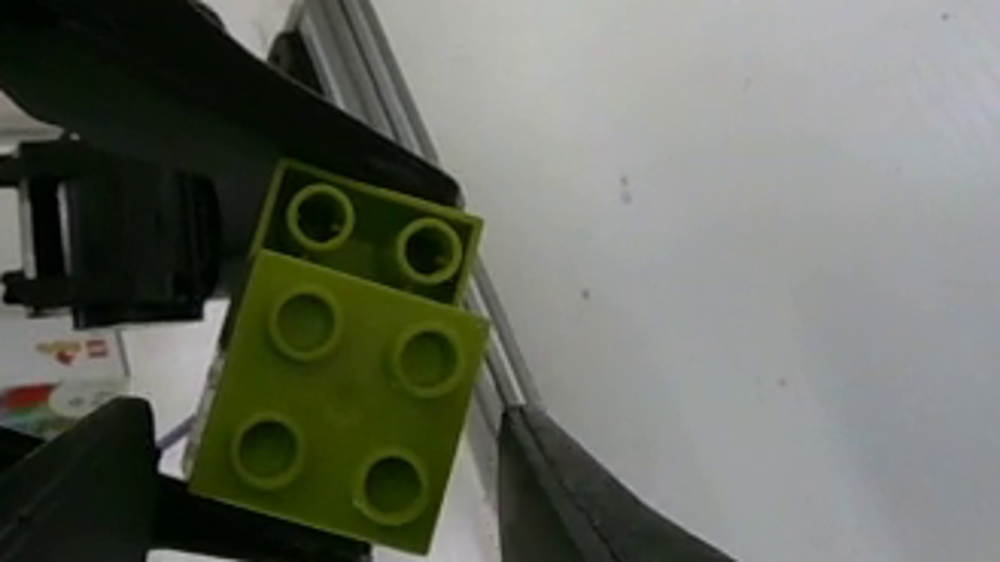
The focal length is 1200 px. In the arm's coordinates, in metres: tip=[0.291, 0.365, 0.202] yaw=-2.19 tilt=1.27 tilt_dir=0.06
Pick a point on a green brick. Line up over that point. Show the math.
Green brick: at (329, 432)
Where the gripper would land: (320, 423)
Gap right in the image ≈ 0.002 m
Gap up in the image ≈ -0.001 m
Image right, in the arm's axes = (cos(yaw), sin(yaw)) = (cos(-2.19), sin(-2.19)) = (-0.580, -0.814)
Image up, in the arm's axes = (-sin(yaw), cos(yaw)) = (0.814, -0.580)
Move = gap right · image right + gap up · image up = 0.002 · (-0.580, -0.814) + (-0.001) · (0.814, -0.580) = (-0.002, -0.001) m
Goal = tip + move = (0.291, 0.365) + (-0.002, -0.001) = (0.289, 0.364) m
Distance to move = √((-0.002)² + (-0.001)²) = 0.002 m
Lined up already (within 0.02 m)? 0.002 < 0.02, so yes
